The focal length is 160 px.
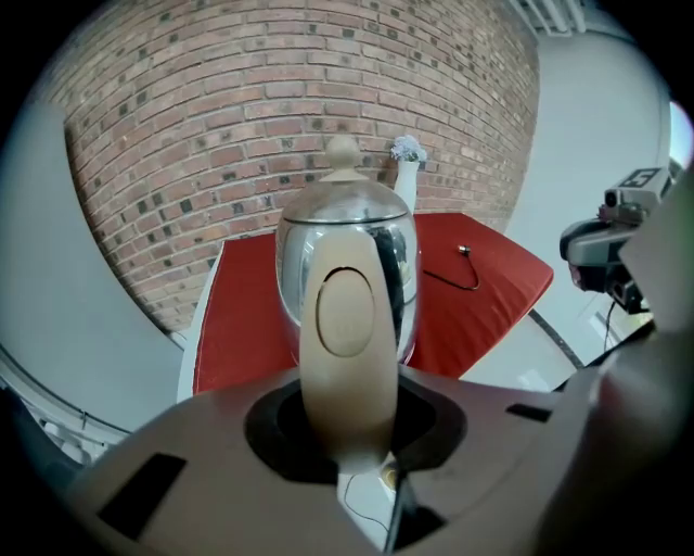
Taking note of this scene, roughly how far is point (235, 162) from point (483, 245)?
2.945ft

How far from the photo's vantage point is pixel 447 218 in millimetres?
716

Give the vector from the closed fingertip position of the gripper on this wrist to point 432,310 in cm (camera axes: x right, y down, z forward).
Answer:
(15.4, 0.7, 18.5)

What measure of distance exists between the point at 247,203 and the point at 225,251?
0.18 meters

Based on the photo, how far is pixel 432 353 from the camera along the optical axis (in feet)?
0.75

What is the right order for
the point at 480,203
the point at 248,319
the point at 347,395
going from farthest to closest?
the point at 480,203 > the point at 248,319 > the point at 347,395

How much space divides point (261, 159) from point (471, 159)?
997mm

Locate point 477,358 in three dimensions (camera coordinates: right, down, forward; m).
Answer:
(0.212, 0.132, 0.212)

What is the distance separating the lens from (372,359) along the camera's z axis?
0.207ft

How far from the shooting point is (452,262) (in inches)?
16.66

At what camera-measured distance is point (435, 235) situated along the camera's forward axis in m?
0.56

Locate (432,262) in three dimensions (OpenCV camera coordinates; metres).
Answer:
(0.229, -0.045, 0.420)

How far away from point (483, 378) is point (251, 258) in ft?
1.92

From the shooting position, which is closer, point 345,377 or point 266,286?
point 345,377

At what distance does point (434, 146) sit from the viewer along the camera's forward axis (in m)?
0.55

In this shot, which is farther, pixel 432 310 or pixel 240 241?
pixel 240 241

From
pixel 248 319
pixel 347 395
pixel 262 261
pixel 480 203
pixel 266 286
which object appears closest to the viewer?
pixel 347 395

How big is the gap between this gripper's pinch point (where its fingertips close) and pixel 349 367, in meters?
0.05

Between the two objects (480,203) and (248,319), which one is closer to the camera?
(248,319)

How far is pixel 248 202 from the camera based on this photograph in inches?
18.61

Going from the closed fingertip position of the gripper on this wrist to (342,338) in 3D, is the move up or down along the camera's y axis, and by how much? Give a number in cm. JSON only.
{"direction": "up", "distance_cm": 2.9}

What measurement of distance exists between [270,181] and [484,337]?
69.6 centimetres

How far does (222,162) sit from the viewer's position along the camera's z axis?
364 millimetres

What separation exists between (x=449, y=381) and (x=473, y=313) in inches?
11.86

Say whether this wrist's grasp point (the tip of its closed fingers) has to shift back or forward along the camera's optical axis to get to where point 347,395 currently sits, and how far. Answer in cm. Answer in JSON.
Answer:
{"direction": "back", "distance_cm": 5.2}

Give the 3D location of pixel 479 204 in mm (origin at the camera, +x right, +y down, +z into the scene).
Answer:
(882, -498, 873)

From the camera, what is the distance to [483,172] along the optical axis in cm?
71.8
